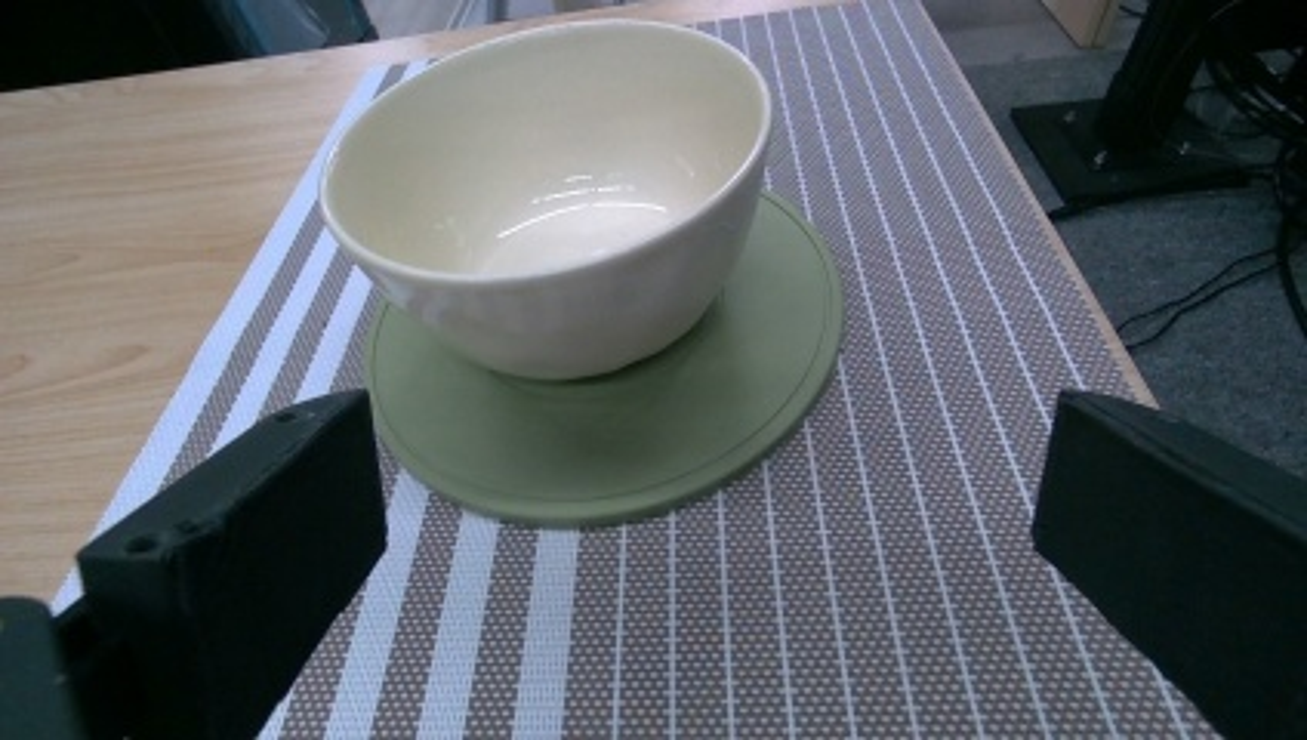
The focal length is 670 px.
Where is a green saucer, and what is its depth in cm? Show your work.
Pixel: (725, 417)
Endpoints: (390, 448), (843, 316)
Span in the image = √((843 − 390)² + (448 − 316)²) = 472 px
Real span ≈ 14.3 cm
Distance from the camera = focal length × real span / span in the image = 670 × 14.3 / 472 = 20.3 cm
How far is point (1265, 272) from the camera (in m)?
1.030
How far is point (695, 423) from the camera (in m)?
0.190
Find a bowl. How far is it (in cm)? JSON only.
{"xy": [550, 192], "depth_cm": 24.2}
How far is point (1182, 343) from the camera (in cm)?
96.9
